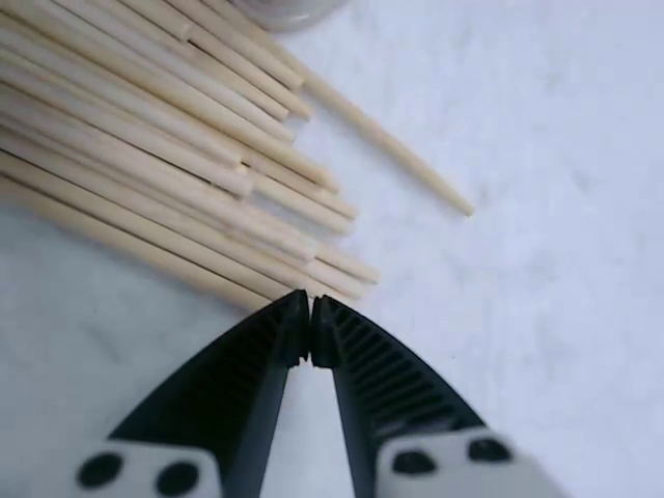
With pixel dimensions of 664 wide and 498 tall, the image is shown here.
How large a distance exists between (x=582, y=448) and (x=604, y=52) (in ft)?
0.427

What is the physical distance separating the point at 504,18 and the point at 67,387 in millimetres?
176

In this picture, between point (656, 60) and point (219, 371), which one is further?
point (656, 60)

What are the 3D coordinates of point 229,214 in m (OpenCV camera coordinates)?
(-0.028, -0.007, 0.136)

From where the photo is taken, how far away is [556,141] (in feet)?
0.510

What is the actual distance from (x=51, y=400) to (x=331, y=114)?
0.377 ft

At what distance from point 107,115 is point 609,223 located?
0.159 meters

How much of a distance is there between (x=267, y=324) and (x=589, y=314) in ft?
0.343

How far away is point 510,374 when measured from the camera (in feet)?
0.481

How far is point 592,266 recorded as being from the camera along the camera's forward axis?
15.3 centimetres

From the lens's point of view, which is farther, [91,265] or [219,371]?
[91,265]

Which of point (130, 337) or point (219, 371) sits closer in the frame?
point (219, 371)

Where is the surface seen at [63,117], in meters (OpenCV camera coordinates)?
(-0.074, -0.034, 0.134)

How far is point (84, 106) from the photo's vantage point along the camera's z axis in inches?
5.30

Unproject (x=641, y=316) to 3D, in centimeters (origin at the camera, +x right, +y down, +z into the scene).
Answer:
(10.2, 2.5, 15.3)

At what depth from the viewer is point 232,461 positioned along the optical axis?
76 mm

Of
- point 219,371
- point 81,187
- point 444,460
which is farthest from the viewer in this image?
point 81,187

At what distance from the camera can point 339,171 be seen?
14.6cm

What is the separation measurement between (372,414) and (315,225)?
0.069 meters

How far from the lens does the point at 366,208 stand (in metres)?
0.146

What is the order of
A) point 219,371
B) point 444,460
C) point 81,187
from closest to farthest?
point 444,460 < point 219,371 < point 81,187

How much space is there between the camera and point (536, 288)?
0.493ft

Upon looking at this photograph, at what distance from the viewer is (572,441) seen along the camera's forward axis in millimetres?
147
